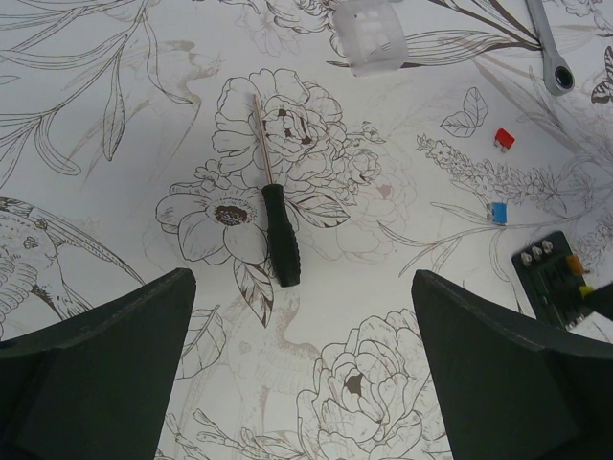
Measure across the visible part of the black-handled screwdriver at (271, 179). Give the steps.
Physical size ≈ 14.8 cm
Edges: (258, 96), (289, 285)
Size in the image = sqrt((289 - 258)^2 + (285 - 96)^2) = 192 px
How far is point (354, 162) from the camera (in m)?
0.309
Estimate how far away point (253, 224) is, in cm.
27.4
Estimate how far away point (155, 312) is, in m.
0.113
